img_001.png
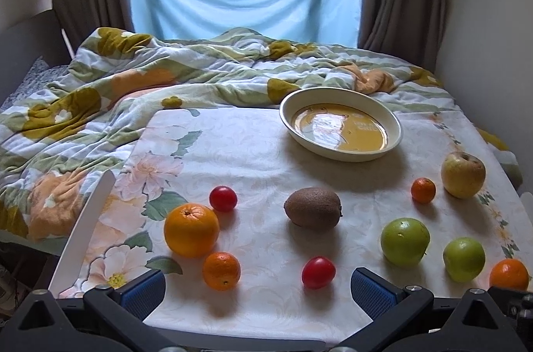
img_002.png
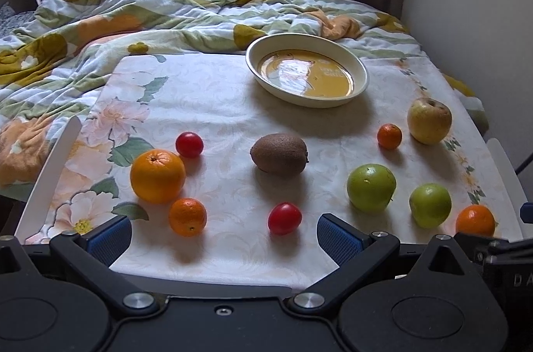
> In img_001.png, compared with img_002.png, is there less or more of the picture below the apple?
less
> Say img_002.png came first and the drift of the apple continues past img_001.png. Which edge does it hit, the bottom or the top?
the bottom
